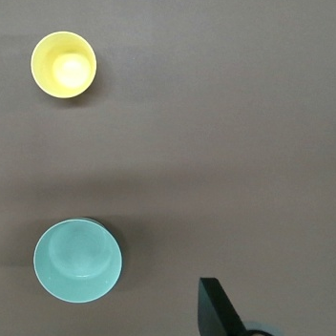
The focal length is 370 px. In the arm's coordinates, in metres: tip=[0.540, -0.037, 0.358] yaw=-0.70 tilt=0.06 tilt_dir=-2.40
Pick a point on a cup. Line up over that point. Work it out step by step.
Cup: pixel (62, 64)
Where the gripper would land: (109, 149)
Offset right in the image ≈ -0.062 m
Offset up in the image ≈ 0.119 m
Image right, in the arm's axes = (cos(yaw), sin(yaw)) = (cos(-0.70), sin(-0.70)) = (0.765, -0.644)
Image up, in the arm's axes = (-sin(yaw), cos(yaw)) = (0.644, 0.765)
Move = offset right × image right + offset up × image up = -0.062 × (0.765, -0.644) + 0.119 × (0.644, 0.765) = (0.029, 0.131) m
Goal = tip + move = (0.540, -0.037) + (0.029, 0.131) = (0.569, 0.094) m
Distance to move = √(0.029² + 0.131²) = 0.134 m
Lined up before the move (within 0.02 m)? 0.134 ≥ 0.02, so no
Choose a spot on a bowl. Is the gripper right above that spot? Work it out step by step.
Bowl: pixel (78, 261)
Where the gripper would land: (109, 149)
Offset right in the image ≈ -0.049 m
Offset up in the image ≈ -0.167 m
Image right, in the arm's axes = (cos(yaw), sin(yaw)) = (cos(-0.70), sin(-0.70)) = (0.765, -0.644)
Image up, in the arm's axes = (-sin(yaw), cos(yaw)) = (0.644, 0.765)
Move = offset right × image right + offset up × image up = -0.049 × (0.765, -0.644) + (-0.167) × (0.644, 0.765) = (-0.145, -0.096) m
Goal = tip + move = (0.540, -0.037) + (-0.145, -0.096) = (0.395, -0.133) m
Distance to move = √((-0.145)² + (-0.096)²) = 0.174 m
Lined up (within 0.02 m)? 0.174 ≥ 0.02, so no
